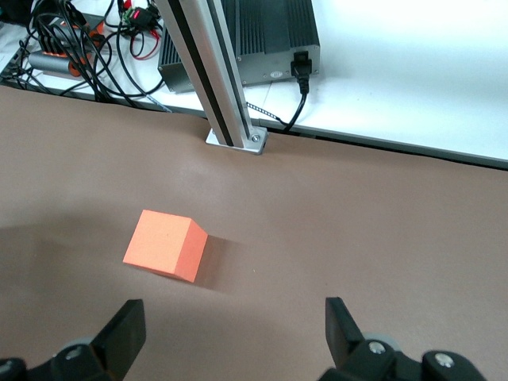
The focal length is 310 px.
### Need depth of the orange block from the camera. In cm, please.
31.8

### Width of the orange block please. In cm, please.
8.1

